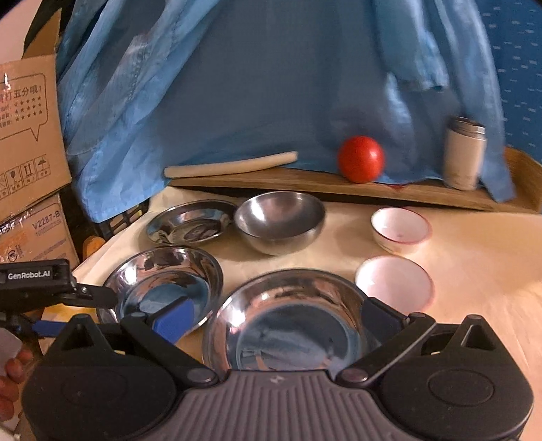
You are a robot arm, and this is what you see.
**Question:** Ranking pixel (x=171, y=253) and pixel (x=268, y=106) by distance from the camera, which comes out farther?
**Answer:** pixel (x=268, y=106)

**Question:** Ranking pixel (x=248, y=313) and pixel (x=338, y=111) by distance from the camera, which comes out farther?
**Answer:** pixel (x=338, y=111)

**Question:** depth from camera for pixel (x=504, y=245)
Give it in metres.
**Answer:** 0.284 meters

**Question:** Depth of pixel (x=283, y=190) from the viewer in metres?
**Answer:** 0.404 meters

